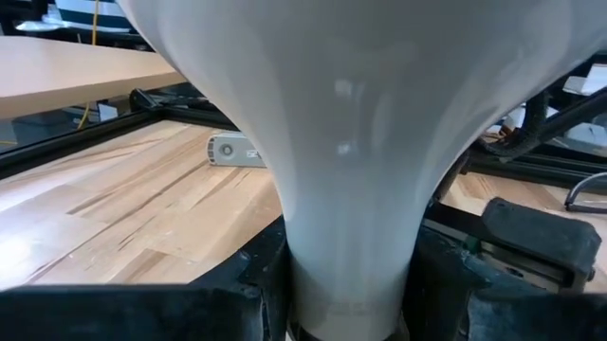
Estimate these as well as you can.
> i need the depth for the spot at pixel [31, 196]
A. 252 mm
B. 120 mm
A
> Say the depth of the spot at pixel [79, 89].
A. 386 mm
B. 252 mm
A
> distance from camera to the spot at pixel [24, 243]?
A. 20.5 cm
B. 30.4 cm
A
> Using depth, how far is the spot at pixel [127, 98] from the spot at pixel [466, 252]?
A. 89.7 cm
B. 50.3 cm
B
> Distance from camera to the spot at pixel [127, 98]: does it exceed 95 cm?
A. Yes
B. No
B
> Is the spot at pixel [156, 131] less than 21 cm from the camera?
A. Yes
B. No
B
